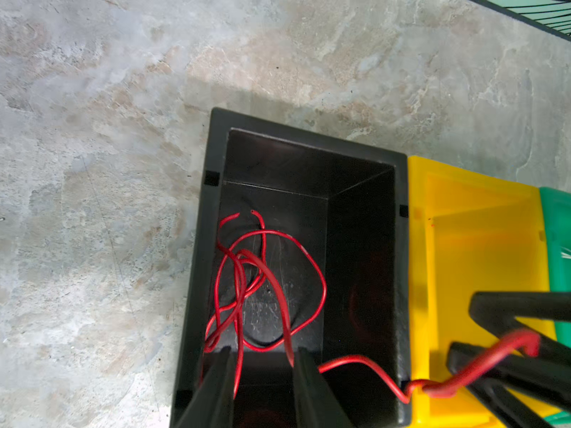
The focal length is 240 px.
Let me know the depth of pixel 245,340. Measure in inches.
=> 7.0 inches
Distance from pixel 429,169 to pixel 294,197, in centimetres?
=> 9.6 centimetres
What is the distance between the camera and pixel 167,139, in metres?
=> 0.182 metres
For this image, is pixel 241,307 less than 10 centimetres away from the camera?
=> nope
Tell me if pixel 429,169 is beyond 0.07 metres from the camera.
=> yep
